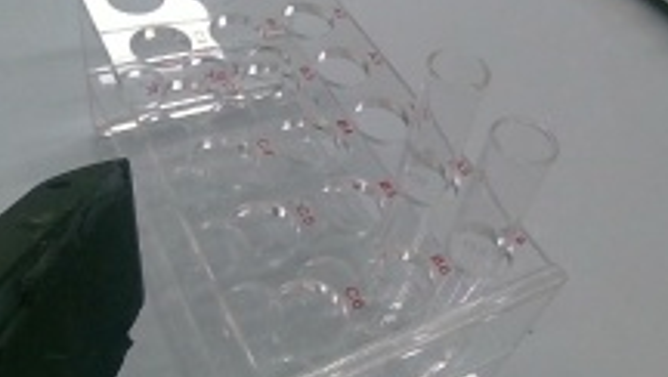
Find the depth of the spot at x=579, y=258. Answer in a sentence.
I'd estimate 26.1 cm.

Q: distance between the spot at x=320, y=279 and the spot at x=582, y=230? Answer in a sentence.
That's roughly 15.6 cm.

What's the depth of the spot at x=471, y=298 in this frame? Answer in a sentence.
The depth is 15.7 cm.

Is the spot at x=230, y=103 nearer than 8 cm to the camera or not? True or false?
false

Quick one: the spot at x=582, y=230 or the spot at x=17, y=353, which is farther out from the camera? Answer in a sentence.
The spot at x=582, y=230 is deeper.

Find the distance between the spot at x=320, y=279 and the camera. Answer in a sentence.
I'd say 15.5 cm.

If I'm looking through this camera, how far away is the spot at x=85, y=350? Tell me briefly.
8.0 cm, roughly.

